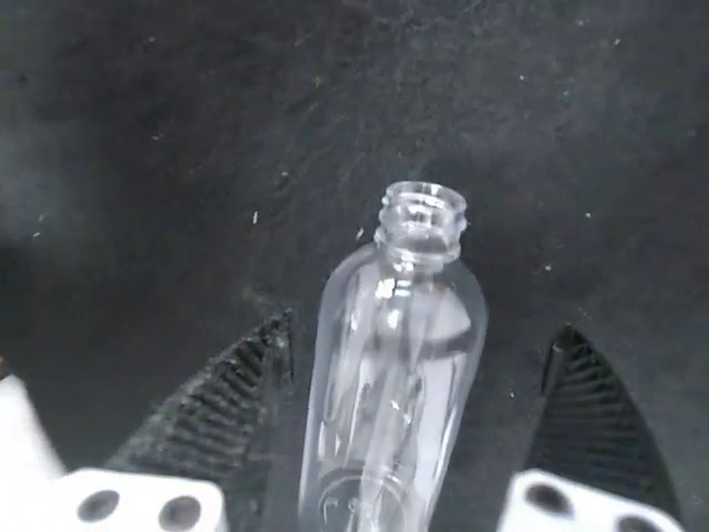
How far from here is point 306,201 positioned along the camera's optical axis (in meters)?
0.14

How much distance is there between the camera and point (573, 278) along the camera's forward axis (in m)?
0.14

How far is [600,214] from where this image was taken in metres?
0.14

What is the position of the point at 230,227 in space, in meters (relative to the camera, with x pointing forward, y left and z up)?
(0.143, 0.033, 0.009)

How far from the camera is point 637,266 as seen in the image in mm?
141

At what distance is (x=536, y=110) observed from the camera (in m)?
0.12

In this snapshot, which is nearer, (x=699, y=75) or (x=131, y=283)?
(x=699, y=75)

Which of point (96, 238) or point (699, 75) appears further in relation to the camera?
point (96, 238)

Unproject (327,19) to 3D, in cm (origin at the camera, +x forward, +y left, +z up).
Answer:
(11.9, 0.5, 5.7)

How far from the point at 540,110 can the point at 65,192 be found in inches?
5.05

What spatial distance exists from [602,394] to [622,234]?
0.182 feet

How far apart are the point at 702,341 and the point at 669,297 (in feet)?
0.07

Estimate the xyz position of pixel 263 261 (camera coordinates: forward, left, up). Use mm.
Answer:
(147, 25, 0)

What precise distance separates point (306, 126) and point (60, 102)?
64 mm

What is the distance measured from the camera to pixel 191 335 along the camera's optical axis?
159mm

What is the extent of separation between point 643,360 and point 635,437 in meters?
0.08

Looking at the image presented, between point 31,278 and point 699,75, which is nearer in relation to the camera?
point 699,75

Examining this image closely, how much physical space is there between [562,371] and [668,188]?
0.198ft

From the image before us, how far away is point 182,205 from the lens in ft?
0.46

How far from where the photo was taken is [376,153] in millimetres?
132

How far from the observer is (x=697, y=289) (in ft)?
0.47
